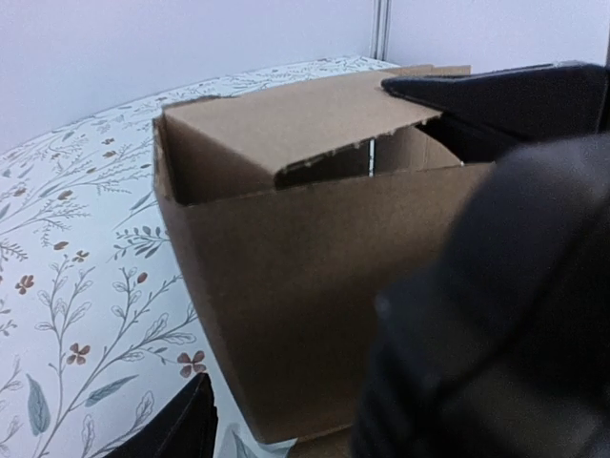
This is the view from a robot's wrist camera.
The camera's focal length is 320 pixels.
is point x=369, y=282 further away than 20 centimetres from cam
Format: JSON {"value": false}
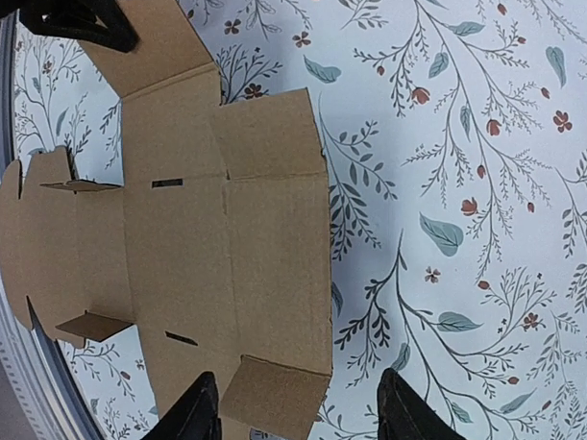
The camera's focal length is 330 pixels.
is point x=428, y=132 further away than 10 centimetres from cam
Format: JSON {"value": true}
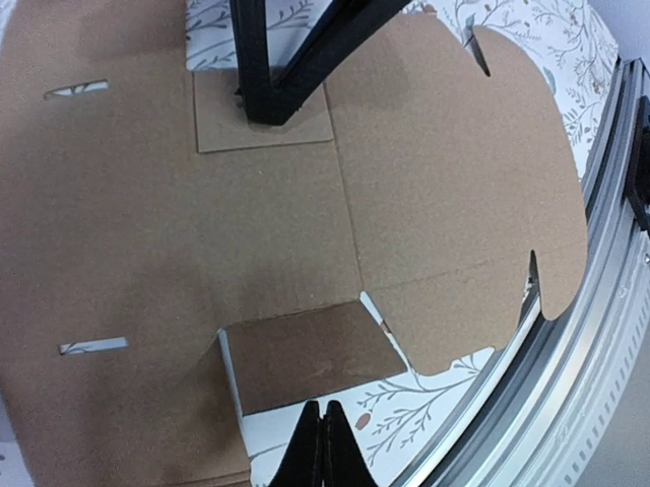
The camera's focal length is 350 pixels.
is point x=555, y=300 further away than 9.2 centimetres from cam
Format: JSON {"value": true}
